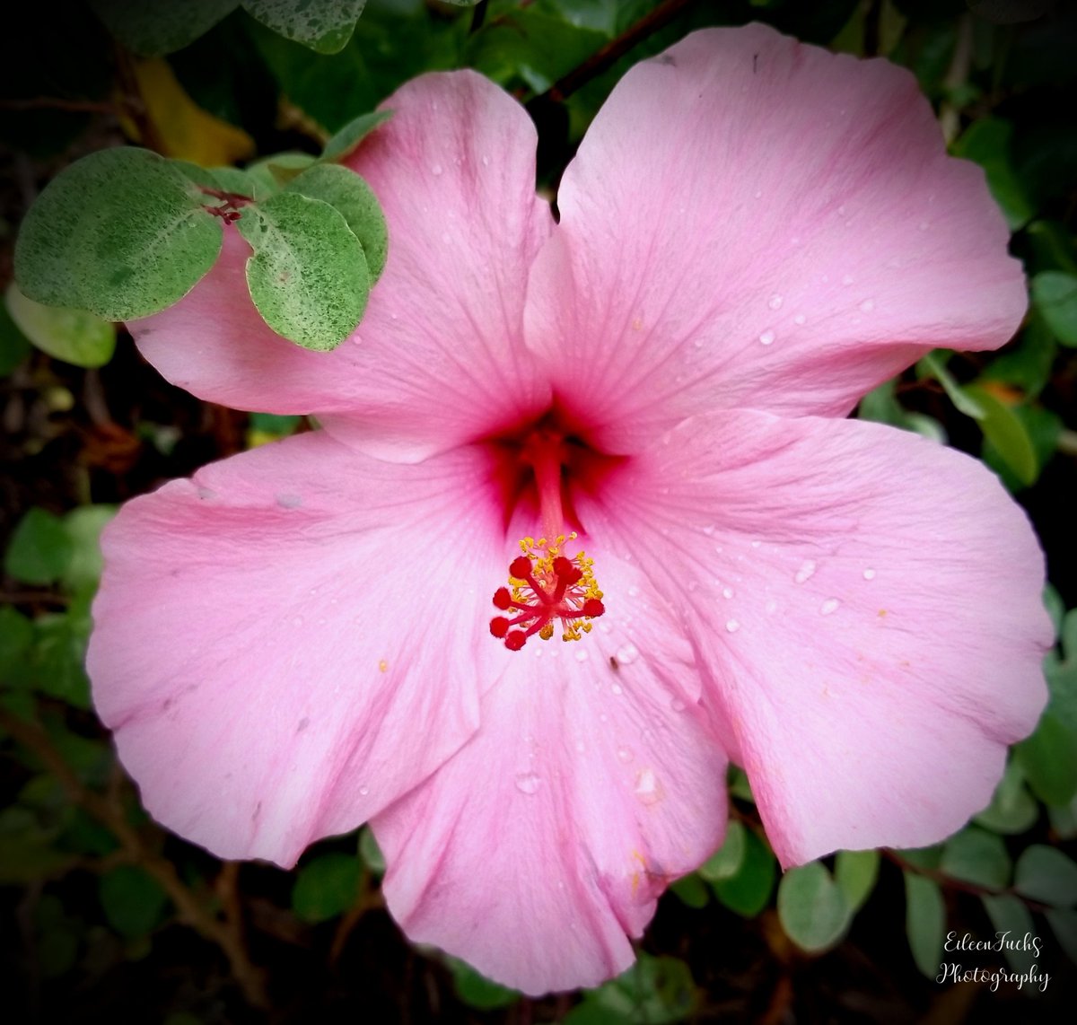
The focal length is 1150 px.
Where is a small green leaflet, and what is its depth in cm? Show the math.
Location: (117, 237)
Edge pixels: (15, 260), (211, 215)
Size in the image = √((211 − 15)² + (260 − 215)²) = 201 px
Real size ≈ 2.6 cm
Depth = focal length × real size / size in the image = 1150 × 2.6 / 201 = 14.9 cm
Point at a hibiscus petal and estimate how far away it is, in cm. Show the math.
Location: (764, 240)
Edge pixels: (531, 292), (987, 193)
Size in the image = √((987 − 531)² + (292 − 193)²) = 467 px
Real size ≈ 6.5 cm
Depth = focal length × real size / size in the image = 1150 × 6.5 / 467 = 16.0 cm
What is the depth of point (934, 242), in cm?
16.0
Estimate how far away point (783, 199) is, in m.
0.158
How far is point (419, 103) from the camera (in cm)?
15.8
